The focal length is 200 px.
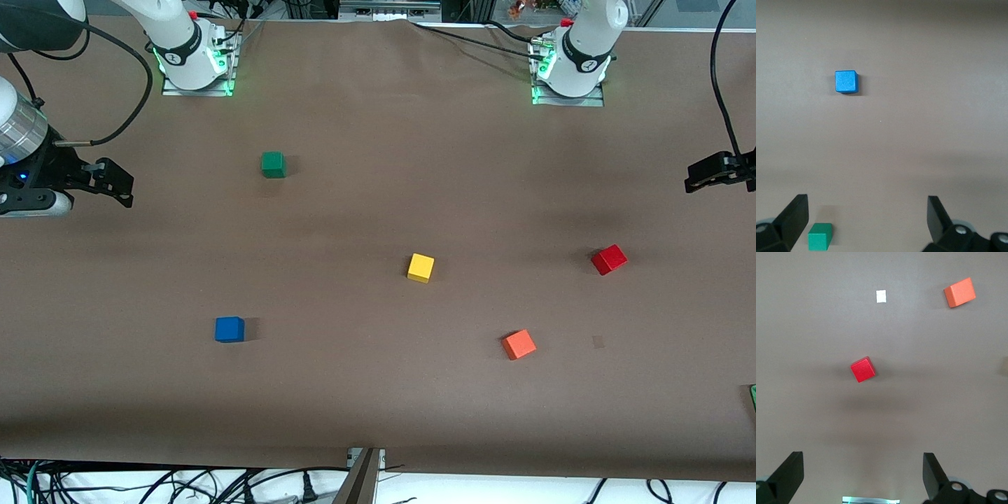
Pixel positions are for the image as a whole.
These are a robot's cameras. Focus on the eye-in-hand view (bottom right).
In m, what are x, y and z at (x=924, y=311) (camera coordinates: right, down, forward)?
(0.112, -0.175, 0.537)

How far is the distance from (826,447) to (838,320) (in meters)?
0.385

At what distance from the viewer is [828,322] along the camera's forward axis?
0.540 metres

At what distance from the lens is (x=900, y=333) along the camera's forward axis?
55.0cm

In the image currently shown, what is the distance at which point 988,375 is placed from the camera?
1.907ft

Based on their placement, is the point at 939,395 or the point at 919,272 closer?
the point at 919,272

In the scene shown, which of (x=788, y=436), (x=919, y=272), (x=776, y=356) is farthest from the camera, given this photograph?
(x=788, y=436)

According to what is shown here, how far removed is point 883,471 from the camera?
25.81 inches

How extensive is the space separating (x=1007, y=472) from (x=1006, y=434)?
14.1 centimetres

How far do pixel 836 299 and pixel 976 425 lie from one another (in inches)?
21.26

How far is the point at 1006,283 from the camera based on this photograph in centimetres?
52.3

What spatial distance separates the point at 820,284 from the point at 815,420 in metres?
0.382

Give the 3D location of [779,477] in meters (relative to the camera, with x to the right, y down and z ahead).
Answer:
(-0.059, 0.056, 0.113)

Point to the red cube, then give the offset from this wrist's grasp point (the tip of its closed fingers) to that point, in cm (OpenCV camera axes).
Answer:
(863, 370), offset (-3.2, -8.4, 36.3)

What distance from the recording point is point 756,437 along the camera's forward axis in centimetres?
62.0

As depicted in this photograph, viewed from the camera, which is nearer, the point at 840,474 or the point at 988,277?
the point at 988,277

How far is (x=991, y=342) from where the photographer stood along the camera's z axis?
0.559 meters

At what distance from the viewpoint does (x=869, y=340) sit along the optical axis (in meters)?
0.554
